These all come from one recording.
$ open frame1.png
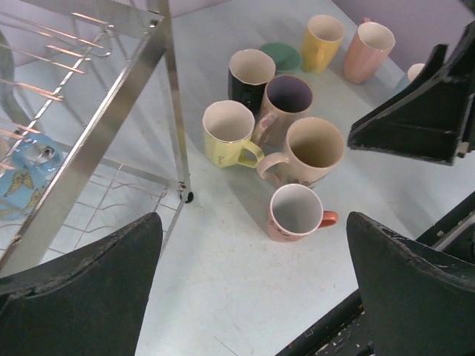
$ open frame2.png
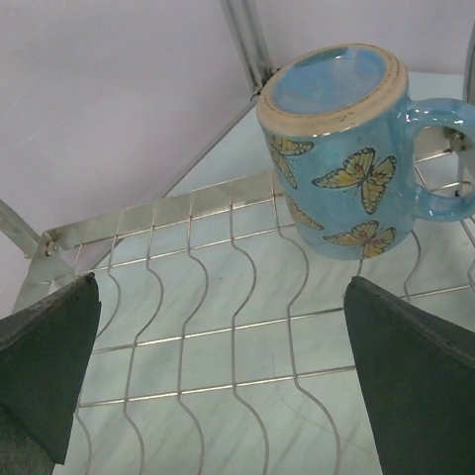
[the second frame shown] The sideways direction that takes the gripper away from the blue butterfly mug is left.
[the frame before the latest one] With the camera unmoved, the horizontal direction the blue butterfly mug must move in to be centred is right.
